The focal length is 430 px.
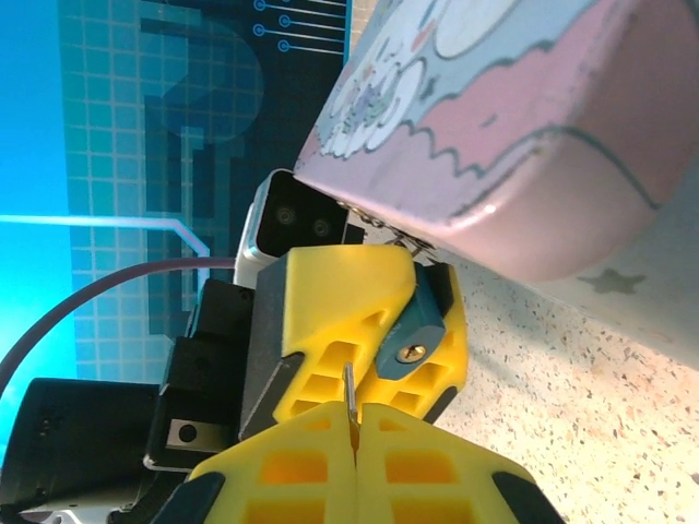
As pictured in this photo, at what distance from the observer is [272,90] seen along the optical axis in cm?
68.3

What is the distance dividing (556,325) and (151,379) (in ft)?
2.296

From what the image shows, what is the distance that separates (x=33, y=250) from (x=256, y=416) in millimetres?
695

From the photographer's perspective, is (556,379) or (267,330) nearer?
(267,330)

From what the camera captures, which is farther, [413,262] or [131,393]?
[131,393]

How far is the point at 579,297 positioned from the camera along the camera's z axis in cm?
5.6

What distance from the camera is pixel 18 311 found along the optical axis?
655 millimetres

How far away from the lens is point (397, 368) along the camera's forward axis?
11.7cm

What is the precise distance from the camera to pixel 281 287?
0.127 m

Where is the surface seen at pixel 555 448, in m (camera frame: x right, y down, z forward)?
(0.094, 0.084, 0.195)

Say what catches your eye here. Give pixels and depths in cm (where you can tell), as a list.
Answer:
- key (350, 391)
- padlock (406, 328): 11.0 cm

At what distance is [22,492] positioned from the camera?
165mm

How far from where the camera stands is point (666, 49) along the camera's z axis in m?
0.036

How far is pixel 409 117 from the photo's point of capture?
0.244 feet

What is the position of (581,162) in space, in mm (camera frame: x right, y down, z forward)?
(21, -10, 39)

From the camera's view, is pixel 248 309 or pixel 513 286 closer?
pixel 248 309

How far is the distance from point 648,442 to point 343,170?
0.145 metres

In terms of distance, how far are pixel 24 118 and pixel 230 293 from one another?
0.649 meters
